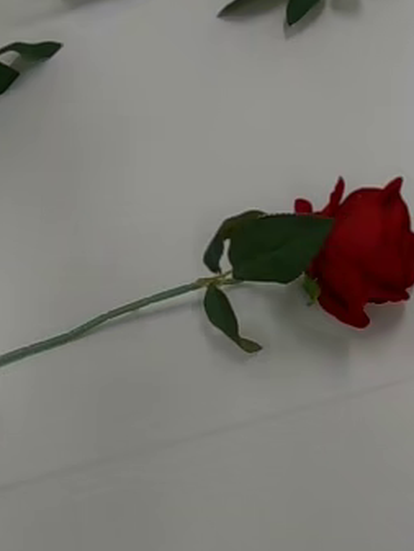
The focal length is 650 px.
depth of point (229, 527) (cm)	36.0
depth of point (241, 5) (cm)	61.4
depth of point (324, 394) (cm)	38.6
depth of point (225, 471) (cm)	37.9
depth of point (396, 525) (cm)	33.5
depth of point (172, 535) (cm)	36.8
